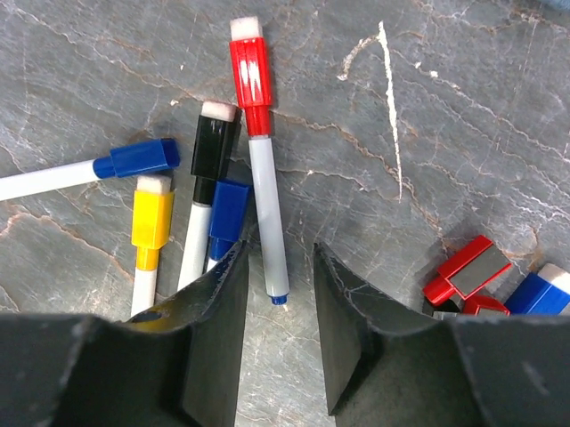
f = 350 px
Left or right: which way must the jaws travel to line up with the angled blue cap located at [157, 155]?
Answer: left
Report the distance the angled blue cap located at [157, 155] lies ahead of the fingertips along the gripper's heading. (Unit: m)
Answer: 0.022m
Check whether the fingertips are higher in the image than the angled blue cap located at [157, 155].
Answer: no
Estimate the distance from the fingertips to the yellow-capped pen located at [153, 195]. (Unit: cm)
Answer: 5.8cm
